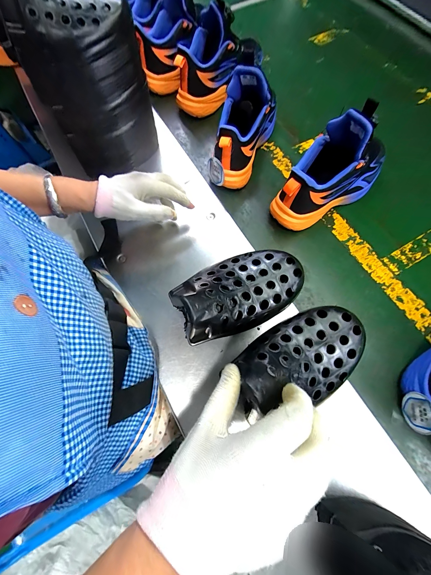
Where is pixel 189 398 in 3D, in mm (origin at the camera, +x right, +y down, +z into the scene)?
(-36, 156, 333)

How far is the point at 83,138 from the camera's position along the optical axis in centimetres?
39.9

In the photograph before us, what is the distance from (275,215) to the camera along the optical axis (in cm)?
42.7

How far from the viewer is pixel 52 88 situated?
33.9 cm

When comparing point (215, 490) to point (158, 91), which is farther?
point (158, 91)

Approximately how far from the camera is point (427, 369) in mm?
331

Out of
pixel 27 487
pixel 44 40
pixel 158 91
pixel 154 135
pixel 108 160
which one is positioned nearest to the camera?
pixel 27 487

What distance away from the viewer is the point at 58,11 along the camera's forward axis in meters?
0.290

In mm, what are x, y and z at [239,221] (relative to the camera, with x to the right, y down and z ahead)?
(45, -127, 453)

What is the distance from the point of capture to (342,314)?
9.27 inches

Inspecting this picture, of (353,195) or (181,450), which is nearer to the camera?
(181,450)

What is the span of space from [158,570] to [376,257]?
489mm

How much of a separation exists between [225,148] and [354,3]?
0.890 metres

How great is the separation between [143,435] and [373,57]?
97.4cm

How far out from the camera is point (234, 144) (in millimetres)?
394

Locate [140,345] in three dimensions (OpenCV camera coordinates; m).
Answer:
(-0.105, 0.080, 0.327)

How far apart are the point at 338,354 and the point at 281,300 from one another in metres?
0.072

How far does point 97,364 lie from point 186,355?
13.6cm

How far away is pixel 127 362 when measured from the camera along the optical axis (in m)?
0.312

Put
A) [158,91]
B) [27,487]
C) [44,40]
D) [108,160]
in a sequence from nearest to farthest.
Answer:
[27,487] → [44,40] → [108,160] → [158,91]

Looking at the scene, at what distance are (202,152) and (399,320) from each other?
0.500m

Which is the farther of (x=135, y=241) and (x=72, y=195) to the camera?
(x=135, y=241)

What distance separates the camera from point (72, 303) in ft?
0.738
